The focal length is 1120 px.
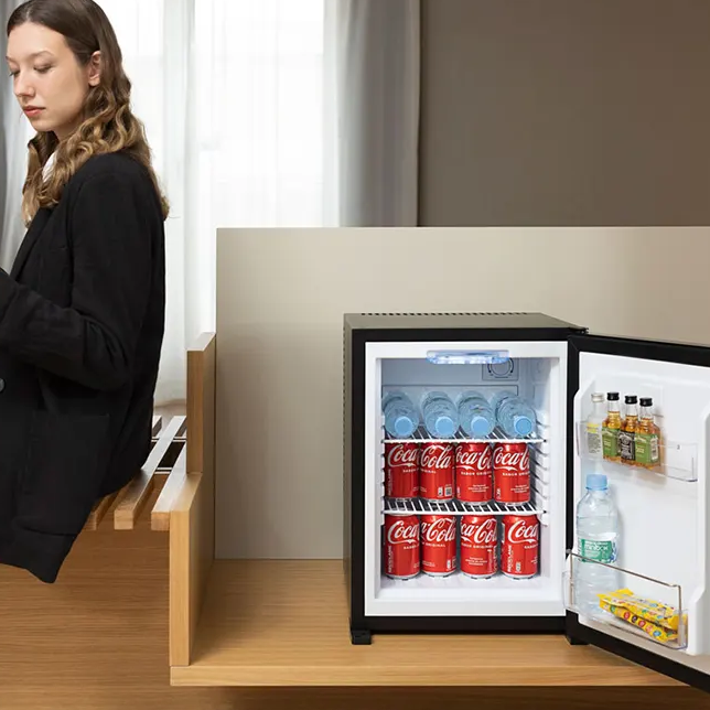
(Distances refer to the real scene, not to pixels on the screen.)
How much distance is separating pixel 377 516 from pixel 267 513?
53cm

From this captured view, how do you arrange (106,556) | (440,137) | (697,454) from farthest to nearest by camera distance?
(440,137) → (106,556) → (697,454)

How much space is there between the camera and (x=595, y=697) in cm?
219

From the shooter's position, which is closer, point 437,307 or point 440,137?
point 437,307

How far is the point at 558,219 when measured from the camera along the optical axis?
20.3 ft

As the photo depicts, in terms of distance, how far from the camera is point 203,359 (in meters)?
2.11

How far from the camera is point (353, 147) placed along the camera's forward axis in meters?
6.04

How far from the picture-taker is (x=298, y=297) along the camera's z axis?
2.46 metres

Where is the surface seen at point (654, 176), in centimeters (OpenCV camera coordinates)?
(163, -97, 617)

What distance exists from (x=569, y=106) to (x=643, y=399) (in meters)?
4.55

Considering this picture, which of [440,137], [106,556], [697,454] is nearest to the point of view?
[697,454]

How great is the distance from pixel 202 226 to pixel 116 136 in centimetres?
429

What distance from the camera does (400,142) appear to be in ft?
19.7

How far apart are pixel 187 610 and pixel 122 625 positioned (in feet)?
1.28

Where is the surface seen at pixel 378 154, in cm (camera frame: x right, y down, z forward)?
(13, -107, 602)

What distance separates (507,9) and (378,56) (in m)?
0.75

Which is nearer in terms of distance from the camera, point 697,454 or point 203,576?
point 697,454

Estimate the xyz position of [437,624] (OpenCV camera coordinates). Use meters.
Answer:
(0.15, 0.49, 2.04)

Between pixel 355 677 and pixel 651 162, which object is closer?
pixel 355 677

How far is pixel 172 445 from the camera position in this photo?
2.44 m

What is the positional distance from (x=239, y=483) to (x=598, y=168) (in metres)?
4.20

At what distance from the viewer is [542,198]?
20.2ft

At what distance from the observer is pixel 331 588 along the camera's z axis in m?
2.28
